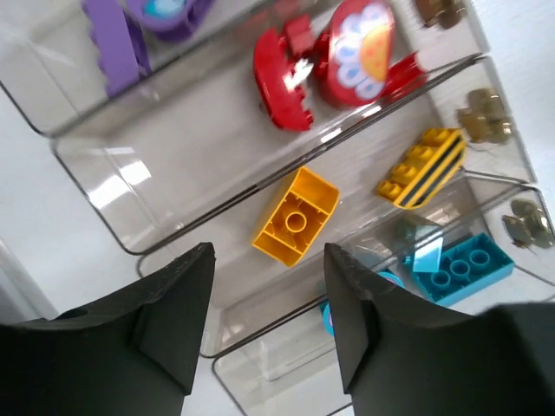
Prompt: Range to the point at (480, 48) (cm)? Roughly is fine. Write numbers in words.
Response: Twenty-four centimetres

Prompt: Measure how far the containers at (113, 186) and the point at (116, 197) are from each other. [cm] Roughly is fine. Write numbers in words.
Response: One centimetre

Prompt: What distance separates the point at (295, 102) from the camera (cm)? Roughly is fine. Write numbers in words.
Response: Twenty-one centimetres

